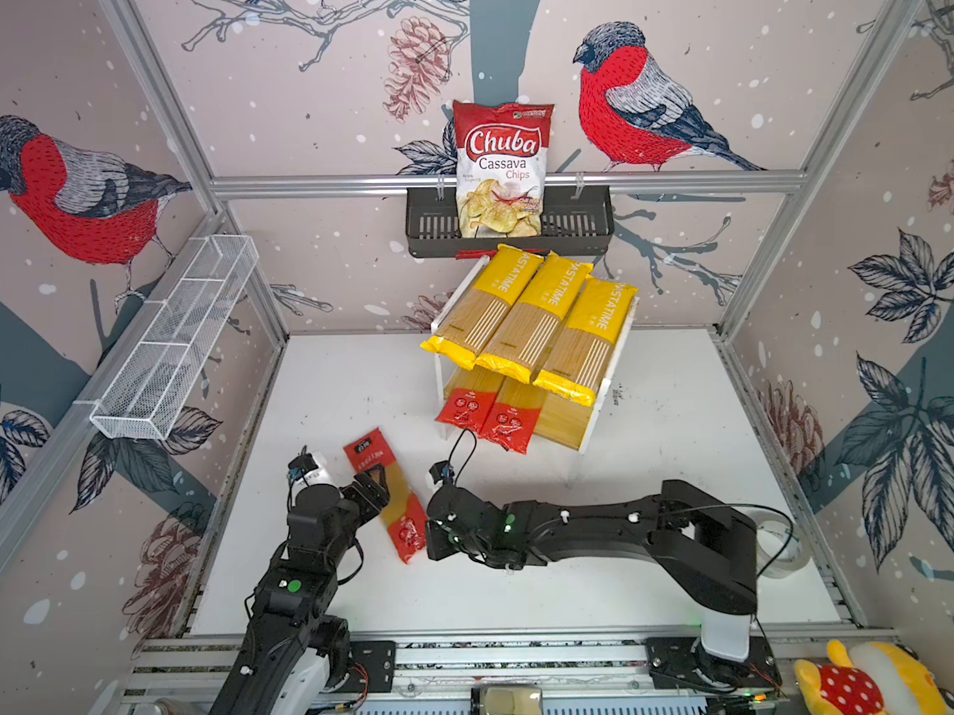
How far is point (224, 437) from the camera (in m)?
1.029
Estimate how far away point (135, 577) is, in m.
0.765
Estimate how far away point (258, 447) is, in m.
1.034
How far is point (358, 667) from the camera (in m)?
0.740
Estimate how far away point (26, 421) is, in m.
0.588
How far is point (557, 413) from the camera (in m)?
0.877
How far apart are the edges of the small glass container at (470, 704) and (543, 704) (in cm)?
10.6
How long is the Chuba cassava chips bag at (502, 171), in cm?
24.3
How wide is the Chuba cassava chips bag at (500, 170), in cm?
16.8
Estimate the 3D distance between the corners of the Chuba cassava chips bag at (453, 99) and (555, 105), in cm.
18.6
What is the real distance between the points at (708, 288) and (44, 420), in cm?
131.7
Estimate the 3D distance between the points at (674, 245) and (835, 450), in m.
0.538
